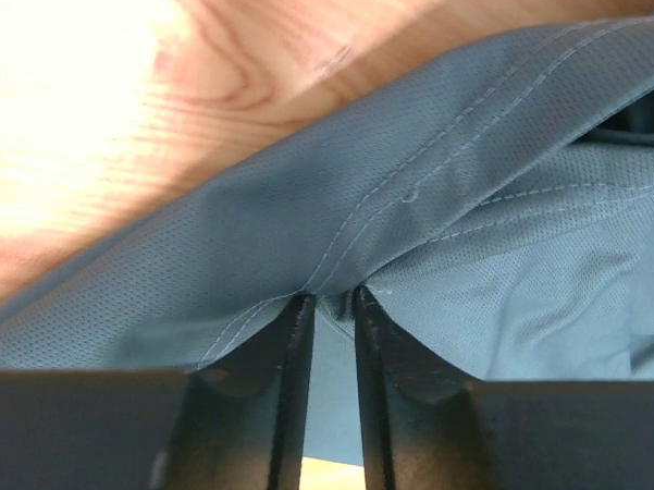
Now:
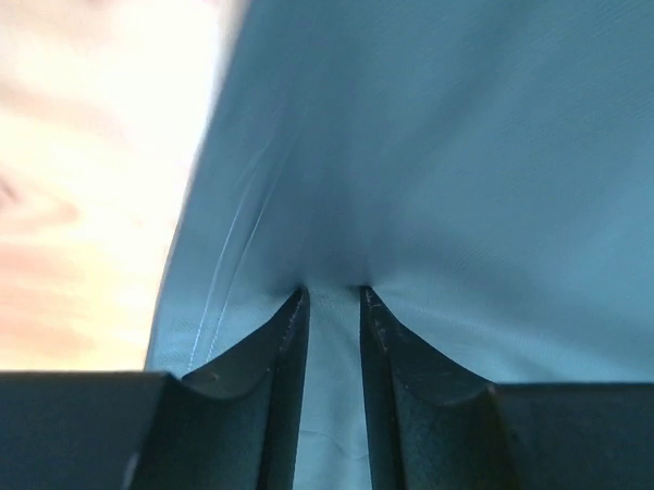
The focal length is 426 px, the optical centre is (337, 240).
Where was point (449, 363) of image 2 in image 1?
on the gripper
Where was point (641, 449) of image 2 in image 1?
on the gripper
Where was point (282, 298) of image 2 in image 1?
moved
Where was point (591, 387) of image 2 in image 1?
on the gripper
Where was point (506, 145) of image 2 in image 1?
out of view
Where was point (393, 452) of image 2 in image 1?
on the gripper
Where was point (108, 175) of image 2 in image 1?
out of view
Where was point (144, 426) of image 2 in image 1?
on the gripper
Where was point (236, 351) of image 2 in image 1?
on the gripper
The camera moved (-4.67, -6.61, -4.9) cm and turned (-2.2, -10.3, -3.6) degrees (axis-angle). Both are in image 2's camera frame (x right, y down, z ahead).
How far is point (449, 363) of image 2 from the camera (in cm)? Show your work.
Same point in image 1: it moves with the camera, so can't triangulate
Depth ≈ 8.4 cm
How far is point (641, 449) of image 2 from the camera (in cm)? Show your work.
Same point in image 1: it moves with the camera, so can't triangulate
Depth ≈ 3.0 cm
